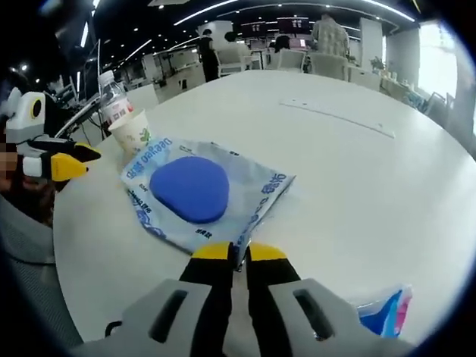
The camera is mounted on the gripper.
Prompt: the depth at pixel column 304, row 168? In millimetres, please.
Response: 187 mm

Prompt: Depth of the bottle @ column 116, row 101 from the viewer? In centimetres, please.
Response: 20.2 cm

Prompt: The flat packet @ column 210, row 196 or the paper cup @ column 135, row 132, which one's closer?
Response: The flat packet

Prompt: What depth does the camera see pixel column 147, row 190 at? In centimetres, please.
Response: 17.8 cm

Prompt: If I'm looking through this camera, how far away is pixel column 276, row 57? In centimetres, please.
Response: 185.6 cm

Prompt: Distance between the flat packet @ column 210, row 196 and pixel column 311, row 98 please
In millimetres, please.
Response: 388 mm

